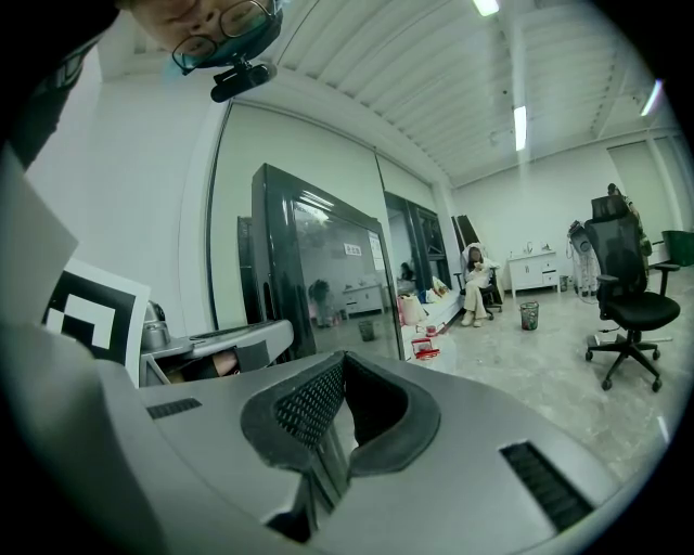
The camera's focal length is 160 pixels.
Need depth of the point at (380, 124) from the camera.
Options: 1.73 meters | 2.62 meters
=> 1.73 meters
How far into the scene is the point at (449, 155), counting from the camera?
Options: 2.49 meters | 1.14 meters
=> 2.49 meters
When you look at this picture and think about how far things are from the camera, which would you say is nearer, the point at (444, 313) or the point at (459, 168)?
Options: the point at (459, 168) | the point at (444, 313)
=> the point at (444, 313)
From this vantage point, how far off is the point at (346, 143)?
Options: 3.50 meters | 0.79 meters | 1.66 meters
=> 1.66 meters
How far off is the point at (425, 317) from whoever took this picture?
Options: 0.19 meters | 1.60 meters | 0.38 meters | 0.78 meters
=> 1.60 meters
